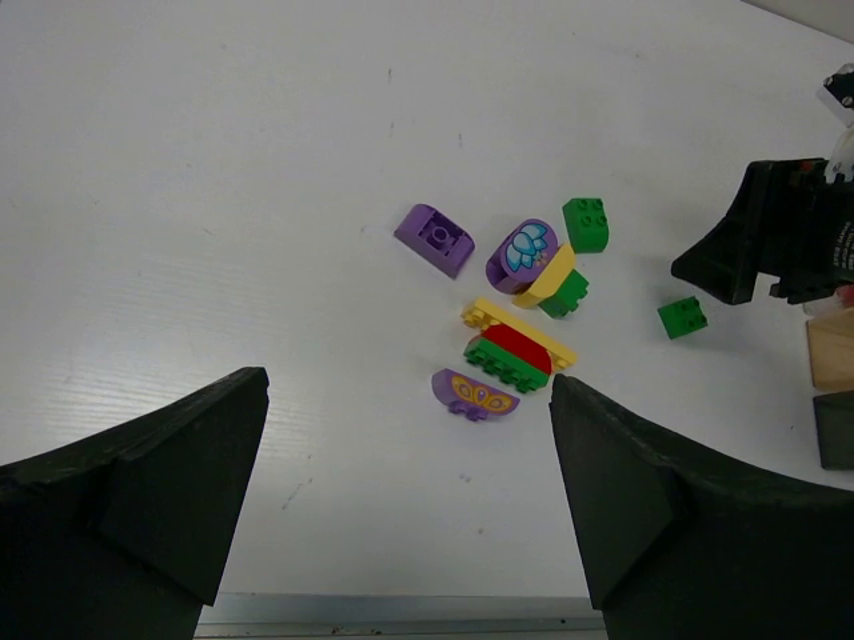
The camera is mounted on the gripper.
In a y-up frame laid over the photo, is the y component of the offset vector from the green base brick located at [485, 354] toward the small green brick located at [585, 219] negative or positive?
positive

If the gripper sweeps from the far right of the camera view to the far left, does it pass the small green brick located at [585, 219] after or before passing its current position?
before

Which word, left or right, makes 'the green base brick located at [485, 354] is not to the ___ of the gripper' true from the camera's view?
left

